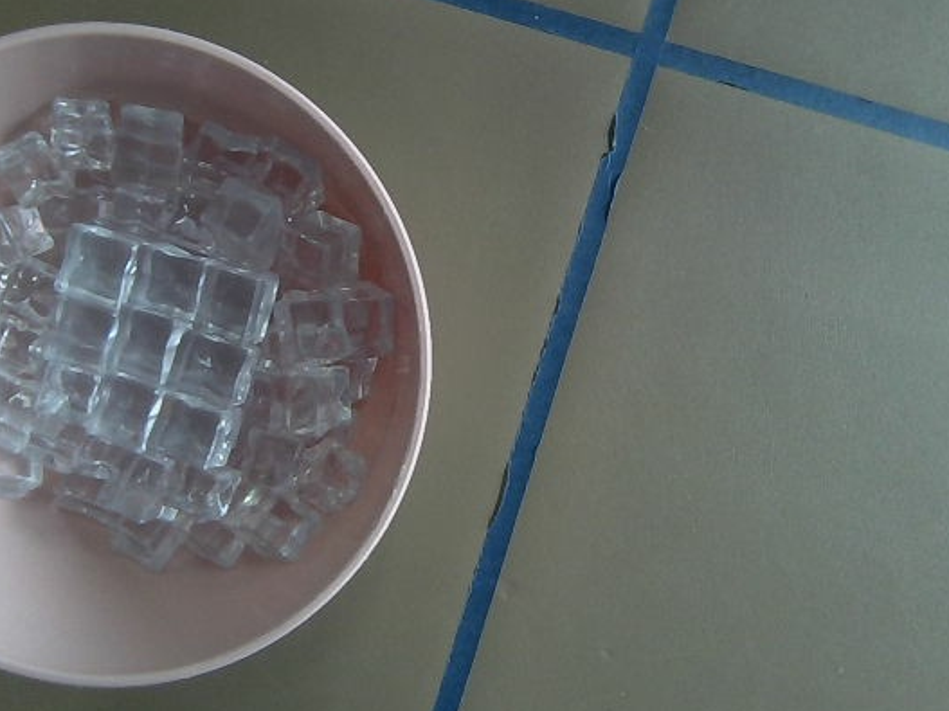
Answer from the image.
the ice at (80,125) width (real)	2.1 centimeters.
